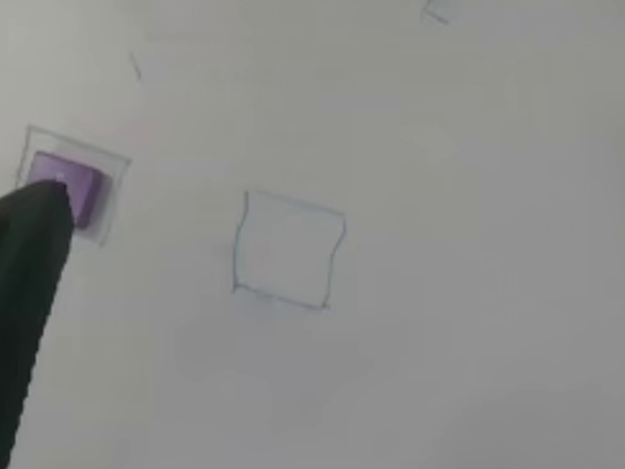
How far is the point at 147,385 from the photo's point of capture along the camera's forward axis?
398 mm

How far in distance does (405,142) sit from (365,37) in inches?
2.18

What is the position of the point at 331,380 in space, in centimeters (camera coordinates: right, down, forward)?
(0.9, 7.0, 39.8)

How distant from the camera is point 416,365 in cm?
39.9

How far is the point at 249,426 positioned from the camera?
0.396 m

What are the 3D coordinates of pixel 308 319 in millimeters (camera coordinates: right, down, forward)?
(-2, 41, 400)

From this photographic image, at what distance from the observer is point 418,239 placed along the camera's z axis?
0.403 metres

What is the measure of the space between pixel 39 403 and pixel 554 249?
0.849 ft

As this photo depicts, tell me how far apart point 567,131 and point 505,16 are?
64 mm

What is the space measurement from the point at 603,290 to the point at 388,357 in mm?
109

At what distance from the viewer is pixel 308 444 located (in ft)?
1.298

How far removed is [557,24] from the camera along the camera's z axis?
41.0 cm

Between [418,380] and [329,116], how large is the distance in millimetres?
135

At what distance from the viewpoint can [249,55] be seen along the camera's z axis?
1.342 feet

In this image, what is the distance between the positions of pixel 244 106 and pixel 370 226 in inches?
3.33

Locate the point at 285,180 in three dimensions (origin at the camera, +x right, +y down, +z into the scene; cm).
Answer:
(-1.3, -2.6, 40.5)

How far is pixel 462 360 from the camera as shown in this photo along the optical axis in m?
0.399

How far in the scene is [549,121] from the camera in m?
0.407
